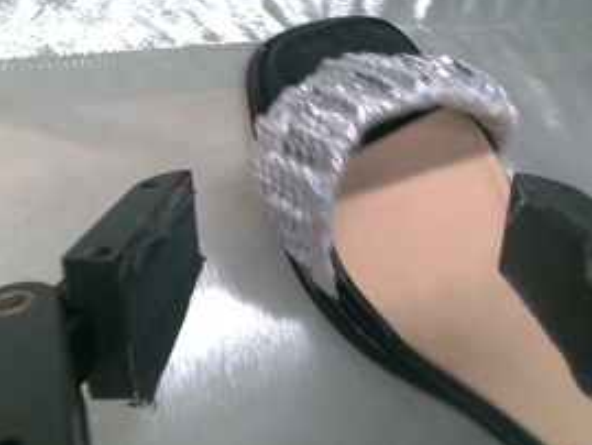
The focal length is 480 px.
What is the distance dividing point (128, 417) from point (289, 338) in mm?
41

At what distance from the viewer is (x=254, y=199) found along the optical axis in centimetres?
14.0

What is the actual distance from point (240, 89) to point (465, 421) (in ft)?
0.39

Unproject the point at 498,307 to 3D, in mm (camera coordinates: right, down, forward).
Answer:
(60, 25, 139)

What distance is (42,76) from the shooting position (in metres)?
0.14

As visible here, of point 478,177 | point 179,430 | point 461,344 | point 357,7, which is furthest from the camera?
point 357,7

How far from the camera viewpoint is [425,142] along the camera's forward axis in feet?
0.52

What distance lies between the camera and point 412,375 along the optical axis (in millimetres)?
122

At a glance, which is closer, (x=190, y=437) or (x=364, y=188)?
(x=190, y=437)

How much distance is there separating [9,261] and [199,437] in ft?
0.19

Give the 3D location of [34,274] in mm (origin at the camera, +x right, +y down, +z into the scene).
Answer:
(-60, 12, 114)

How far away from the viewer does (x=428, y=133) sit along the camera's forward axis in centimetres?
15.9

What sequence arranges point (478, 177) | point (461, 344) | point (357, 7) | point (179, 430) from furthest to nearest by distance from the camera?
point (357, 7), point (478, 177), point (461, 344), point (179, 430)

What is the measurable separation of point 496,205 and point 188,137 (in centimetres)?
10.0

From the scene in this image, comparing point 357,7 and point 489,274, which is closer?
point 489,274

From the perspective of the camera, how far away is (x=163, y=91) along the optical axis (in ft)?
0.48

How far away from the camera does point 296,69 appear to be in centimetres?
15.1

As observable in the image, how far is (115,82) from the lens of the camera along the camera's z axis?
14.3 centimetres

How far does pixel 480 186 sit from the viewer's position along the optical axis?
0.511 feet

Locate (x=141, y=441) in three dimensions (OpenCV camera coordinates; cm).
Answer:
(-3.3, 4.7, 10.5)

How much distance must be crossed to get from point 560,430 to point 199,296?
0.354 feet

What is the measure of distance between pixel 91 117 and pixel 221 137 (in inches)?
1.42

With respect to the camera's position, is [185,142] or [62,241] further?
[185,142]
